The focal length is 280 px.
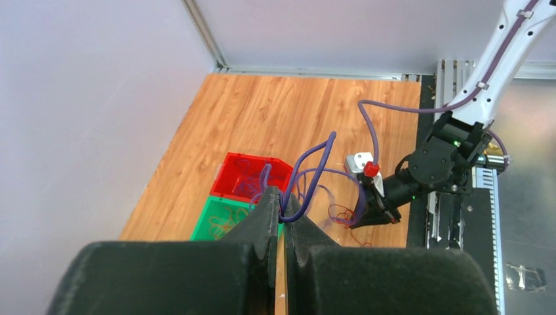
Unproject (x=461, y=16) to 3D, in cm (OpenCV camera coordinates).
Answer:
(43.9, -35.4, 68.9)

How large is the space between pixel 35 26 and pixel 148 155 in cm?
38.2

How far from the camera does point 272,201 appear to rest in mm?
123

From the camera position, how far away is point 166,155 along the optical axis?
864 mm

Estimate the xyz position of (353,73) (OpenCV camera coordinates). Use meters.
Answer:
(0.226, -0.279, 0.913)

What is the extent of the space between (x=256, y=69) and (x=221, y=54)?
14.1cm

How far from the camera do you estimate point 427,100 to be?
767 millimetres

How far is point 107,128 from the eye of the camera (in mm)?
687

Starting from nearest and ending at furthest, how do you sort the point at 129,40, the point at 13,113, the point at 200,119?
the point at 13,113
the point at 129,40
the point at 200,119

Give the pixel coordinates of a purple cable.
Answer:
(317, 172)

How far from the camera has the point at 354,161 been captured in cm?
46.7

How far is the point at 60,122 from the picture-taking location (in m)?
0.588

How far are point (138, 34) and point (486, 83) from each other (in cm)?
77.8

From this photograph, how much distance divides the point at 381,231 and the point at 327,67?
57.6 cm

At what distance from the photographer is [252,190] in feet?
2.389

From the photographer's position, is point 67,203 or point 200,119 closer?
point 67,203

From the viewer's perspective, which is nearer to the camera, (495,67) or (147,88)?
(495,67)

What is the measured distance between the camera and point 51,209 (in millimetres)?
593
